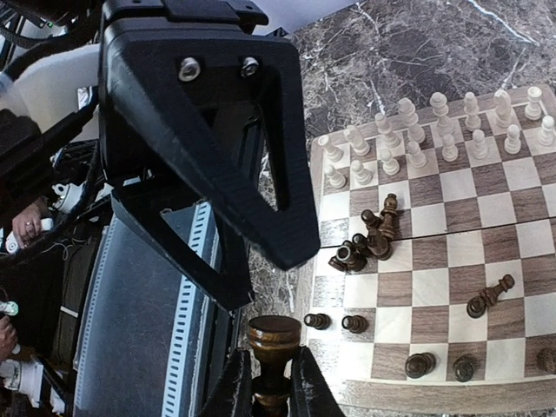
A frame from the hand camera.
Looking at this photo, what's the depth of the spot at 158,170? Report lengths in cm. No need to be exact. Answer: In this image, the depth of the spot at 158,170 is roughly 14cm.
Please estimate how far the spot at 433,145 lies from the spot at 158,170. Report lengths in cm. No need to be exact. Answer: As the crow flies, the spot at 433,145 to the spot at 158,170 is 25cm.
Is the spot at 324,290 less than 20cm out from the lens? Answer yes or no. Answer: no
